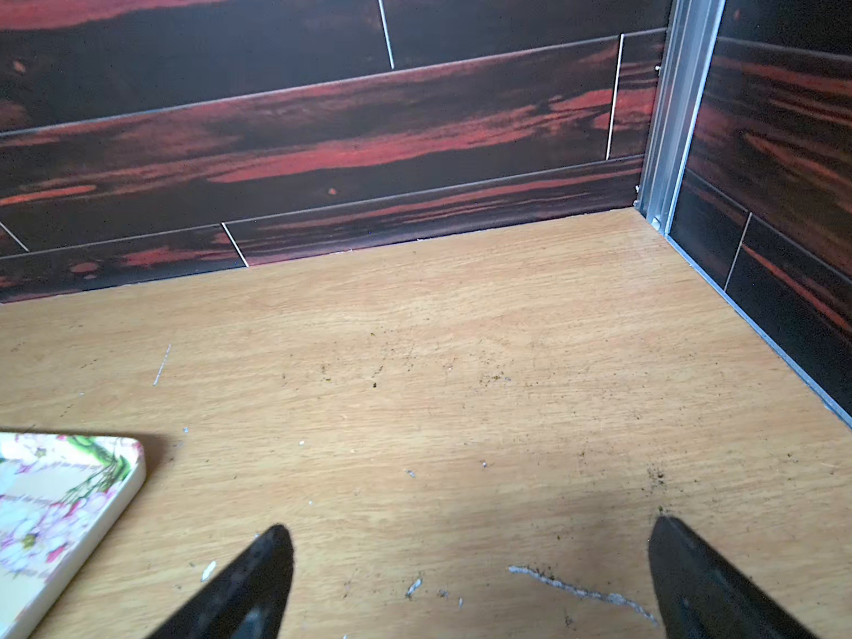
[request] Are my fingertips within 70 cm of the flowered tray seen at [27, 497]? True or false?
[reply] true
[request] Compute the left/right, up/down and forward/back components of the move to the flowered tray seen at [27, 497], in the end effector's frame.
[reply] 27.5 cm left; 10.3 cm down; 9.9 cm forward
